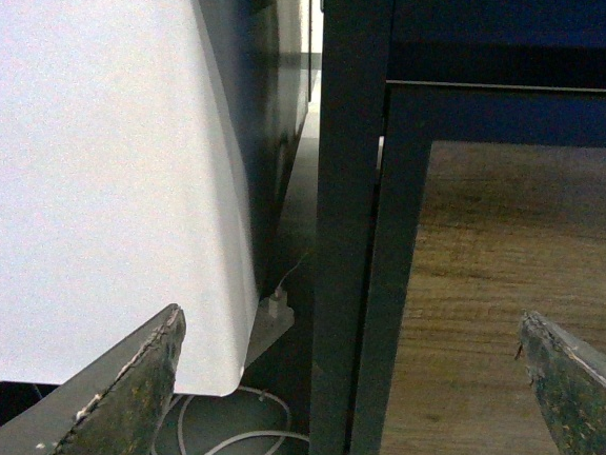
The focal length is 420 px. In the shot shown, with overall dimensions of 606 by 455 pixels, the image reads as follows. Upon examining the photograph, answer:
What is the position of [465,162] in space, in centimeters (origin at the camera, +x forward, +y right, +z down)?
(24.6, 9.6, -3.8)

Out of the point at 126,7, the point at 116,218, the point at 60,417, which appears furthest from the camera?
the point at 116,218

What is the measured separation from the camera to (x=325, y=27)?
0.199m

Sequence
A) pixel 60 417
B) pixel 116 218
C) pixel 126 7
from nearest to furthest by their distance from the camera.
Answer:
pixel 60 417, pixel 126 7, pixel 116 218

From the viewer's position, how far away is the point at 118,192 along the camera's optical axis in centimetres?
25.1

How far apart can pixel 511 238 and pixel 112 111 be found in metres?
0.256

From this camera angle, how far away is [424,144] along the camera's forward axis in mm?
237

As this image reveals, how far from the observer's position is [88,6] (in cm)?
19.8

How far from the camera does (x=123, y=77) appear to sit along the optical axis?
0.215m

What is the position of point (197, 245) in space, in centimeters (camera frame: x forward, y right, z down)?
(26.9, -6.7, 1.2)

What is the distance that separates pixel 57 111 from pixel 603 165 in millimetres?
313

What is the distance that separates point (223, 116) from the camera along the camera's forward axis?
0.259m

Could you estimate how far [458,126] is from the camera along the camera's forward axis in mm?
230

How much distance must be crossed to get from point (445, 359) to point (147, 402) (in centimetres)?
30.6

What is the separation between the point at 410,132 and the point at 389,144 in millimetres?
13

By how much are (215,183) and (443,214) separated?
0.477 ft

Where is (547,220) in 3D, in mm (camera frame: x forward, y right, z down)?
(267, 159, -4)

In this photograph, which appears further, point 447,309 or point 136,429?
point 447,309

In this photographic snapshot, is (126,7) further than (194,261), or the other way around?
(194,261)

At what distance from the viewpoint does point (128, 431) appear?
0.077m

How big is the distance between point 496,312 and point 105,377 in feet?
0.982

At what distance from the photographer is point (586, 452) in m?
0.076

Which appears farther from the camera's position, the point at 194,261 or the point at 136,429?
the point at 194,261
